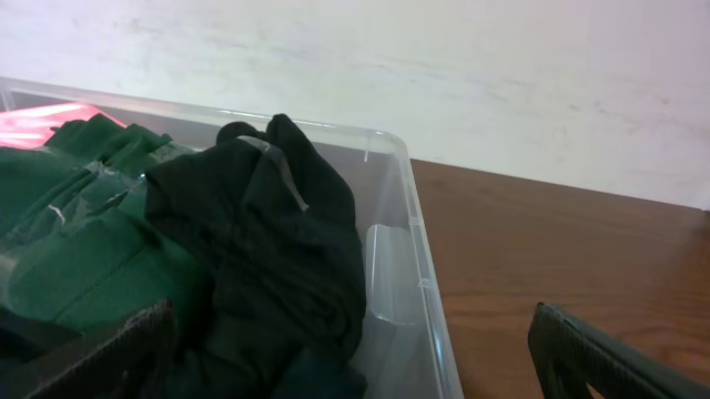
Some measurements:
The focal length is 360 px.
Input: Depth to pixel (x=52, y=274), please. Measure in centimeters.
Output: ~13.4 centimetres
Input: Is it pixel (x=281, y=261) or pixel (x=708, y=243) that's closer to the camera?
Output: pixel (x=281, y=261)
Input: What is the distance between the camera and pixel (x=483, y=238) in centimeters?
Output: ~44.4 centimetres
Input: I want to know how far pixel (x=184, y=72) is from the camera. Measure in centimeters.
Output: ~56.8 centimetres
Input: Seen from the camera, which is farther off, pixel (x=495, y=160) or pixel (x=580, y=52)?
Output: pixel (x=495, y=160)
